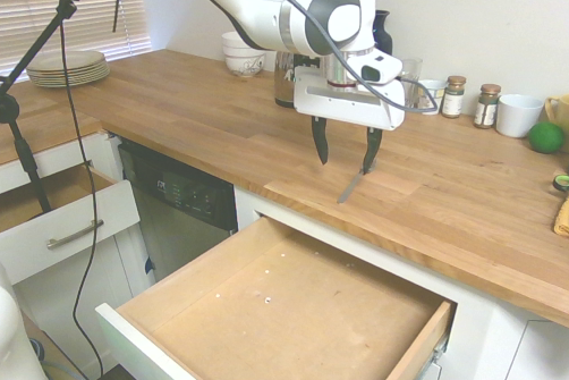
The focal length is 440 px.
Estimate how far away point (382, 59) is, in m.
0.685
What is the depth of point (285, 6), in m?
0.589
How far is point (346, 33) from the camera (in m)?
0.607
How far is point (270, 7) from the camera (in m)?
0.606
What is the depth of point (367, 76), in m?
0.675
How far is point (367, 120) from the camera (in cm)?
72.9
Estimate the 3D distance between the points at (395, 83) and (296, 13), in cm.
19.8
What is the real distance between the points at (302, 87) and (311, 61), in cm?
4.6
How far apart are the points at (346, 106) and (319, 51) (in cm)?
15.1
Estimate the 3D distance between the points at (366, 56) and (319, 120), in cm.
15.3
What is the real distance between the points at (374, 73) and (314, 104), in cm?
13.9
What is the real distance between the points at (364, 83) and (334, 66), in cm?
5.3
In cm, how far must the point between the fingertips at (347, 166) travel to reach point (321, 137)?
7.1
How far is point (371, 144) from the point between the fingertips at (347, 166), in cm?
7.9
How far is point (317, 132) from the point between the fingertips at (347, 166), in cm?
8.3
